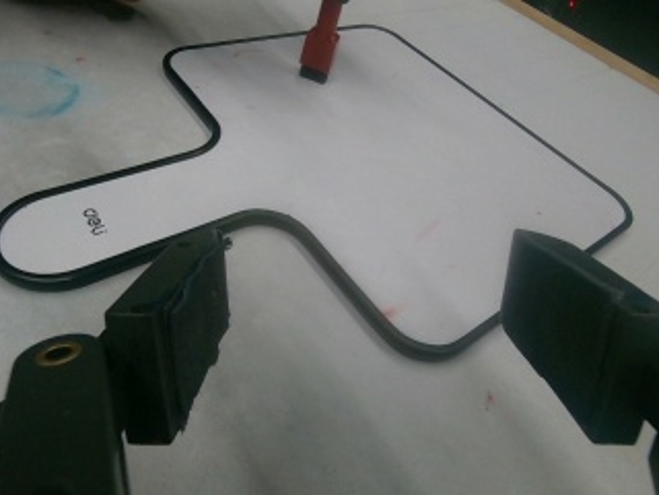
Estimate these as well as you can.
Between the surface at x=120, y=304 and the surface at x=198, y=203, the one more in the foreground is the surface at x=120, y=304.
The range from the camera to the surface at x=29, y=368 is 6cm.
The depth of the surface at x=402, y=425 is 13cm.
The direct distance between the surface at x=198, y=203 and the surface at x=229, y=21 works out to 16cm.
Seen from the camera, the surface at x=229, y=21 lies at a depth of 27cm.
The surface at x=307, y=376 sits 13cm from the camera.
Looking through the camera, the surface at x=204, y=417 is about 12cm away.
